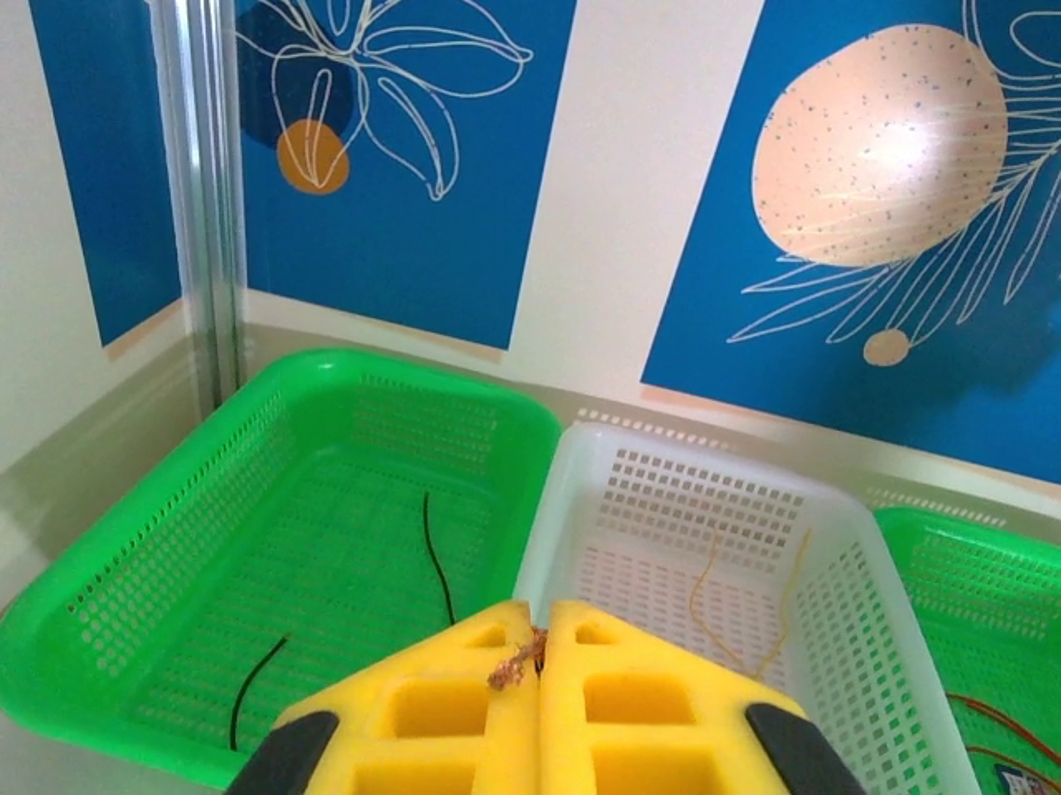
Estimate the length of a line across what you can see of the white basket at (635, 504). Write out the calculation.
True size ≈ 28.0 cm
Edges: (547, 484), (940, 686)
Size in the image = √((940 - 547)² + (686 - 484)²) = 442 px
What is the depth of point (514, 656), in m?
0.07
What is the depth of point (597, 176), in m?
0.51
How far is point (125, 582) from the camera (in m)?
0.40
